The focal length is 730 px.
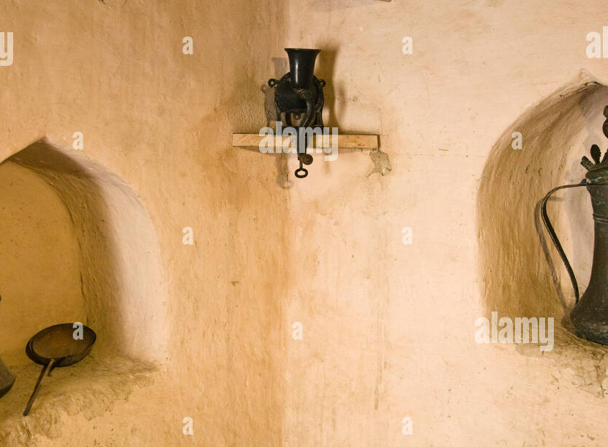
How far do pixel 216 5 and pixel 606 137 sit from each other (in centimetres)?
138

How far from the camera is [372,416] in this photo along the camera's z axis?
2.53 metres

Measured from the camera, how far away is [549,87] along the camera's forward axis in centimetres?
217

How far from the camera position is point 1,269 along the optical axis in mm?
2471

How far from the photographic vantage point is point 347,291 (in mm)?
2547

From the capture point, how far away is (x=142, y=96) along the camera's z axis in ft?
7.27

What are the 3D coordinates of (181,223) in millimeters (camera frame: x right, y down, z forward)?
(-391, -1, 2336)

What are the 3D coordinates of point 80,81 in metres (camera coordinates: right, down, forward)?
(-0.64, -0.41, 2.08)

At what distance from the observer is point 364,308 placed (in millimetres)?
2520

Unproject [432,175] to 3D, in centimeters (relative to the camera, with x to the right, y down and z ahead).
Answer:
(42, -15, 237)

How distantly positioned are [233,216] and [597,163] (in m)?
1.19

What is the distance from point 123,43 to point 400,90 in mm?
903

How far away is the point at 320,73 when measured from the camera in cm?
252

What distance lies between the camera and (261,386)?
2.59m

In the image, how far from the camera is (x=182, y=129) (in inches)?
91.0

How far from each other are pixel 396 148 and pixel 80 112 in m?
1.01

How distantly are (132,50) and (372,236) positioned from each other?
0.99m

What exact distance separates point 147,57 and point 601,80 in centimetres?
135
